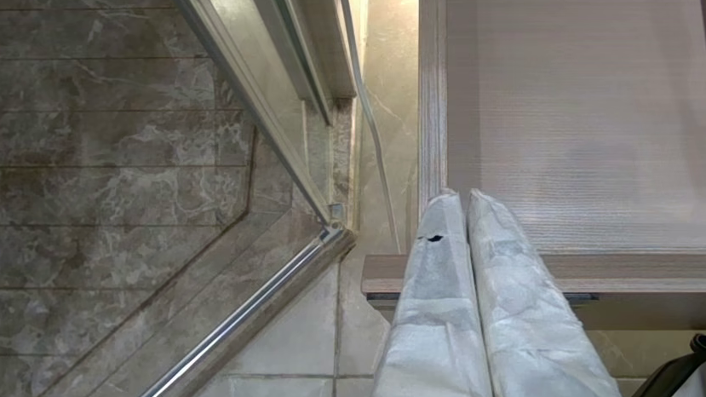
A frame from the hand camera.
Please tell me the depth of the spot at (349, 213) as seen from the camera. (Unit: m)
0.670 m
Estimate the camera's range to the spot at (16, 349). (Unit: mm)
673 mm
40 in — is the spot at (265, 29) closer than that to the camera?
yes
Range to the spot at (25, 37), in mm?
824 mm
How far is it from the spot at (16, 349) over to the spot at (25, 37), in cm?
42.5 cm
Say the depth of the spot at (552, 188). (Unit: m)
0.417 m
